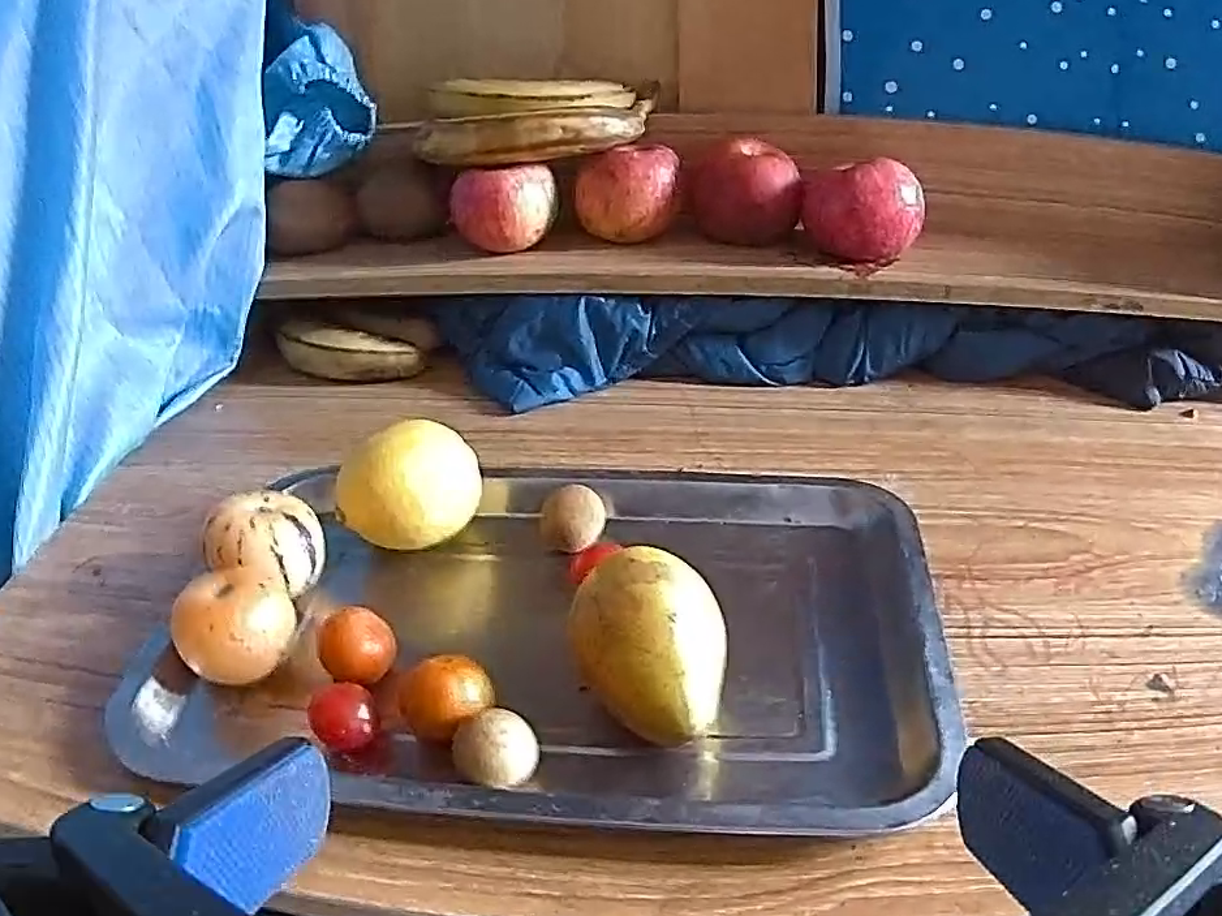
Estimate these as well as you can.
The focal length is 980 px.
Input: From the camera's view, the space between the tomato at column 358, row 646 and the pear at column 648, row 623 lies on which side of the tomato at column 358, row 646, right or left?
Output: Right
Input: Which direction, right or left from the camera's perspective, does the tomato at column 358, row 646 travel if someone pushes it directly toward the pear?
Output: Right
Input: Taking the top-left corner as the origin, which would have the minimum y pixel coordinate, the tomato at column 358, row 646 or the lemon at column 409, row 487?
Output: The lemon
